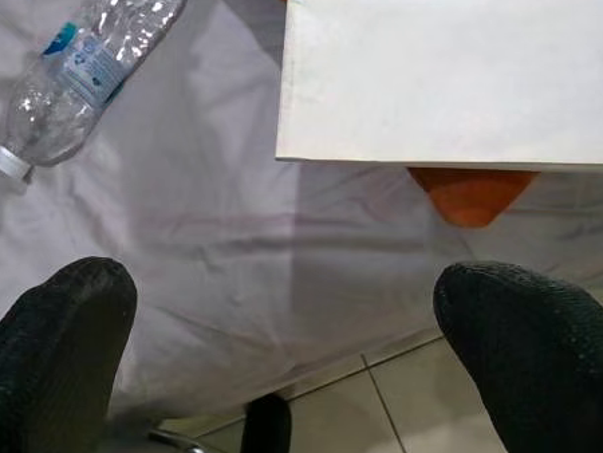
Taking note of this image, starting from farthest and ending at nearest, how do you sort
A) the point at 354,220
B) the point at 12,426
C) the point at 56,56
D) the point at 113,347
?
the point at 56,56 > the point at 354,220 > the point at 113,347 > the point at 12,426

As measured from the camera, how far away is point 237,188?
13.53 inches

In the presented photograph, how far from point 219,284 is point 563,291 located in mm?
272

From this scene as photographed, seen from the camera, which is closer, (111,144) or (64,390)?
(64,390)

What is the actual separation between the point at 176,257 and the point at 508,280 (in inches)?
10.93

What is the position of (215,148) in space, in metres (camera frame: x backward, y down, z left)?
(-0.355, -0.051, 0.057)

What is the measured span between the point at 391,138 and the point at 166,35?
0.798ft

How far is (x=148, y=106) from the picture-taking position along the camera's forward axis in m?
0.377

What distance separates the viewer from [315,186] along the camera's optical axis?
33.4 cm

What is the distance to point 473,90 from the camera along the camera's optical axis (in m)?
0.212

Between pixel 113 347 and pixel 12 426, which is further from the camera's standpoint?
pixel 113 347

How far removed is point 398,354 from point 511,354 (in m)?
0.678

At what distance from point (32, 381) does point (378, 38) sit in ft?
0.652

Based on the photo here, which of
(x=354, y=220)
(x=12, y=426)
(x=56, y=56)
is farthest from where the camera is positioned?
(x=56, y=56)

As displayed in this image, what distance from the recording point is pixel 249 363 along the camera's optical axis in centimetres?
36.4

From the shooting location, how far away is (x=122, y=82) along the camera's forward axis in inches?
15.36

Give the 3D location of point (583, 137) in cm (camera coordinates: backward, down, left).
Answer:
(-20.1, -3.1, -9.9)

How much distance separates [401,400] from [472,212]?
1.744 feet

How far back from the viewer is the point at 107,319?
86 mm

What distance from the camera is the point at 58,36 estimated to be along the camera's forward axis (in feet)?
1.312

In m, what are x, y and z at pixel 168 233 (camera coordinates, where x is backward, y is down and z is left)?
(-0.346, 0.005, 0.086)

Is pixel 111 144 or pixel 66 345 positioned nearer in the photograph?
pixel 66 345

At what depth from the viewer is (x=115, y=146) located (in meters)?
0.373
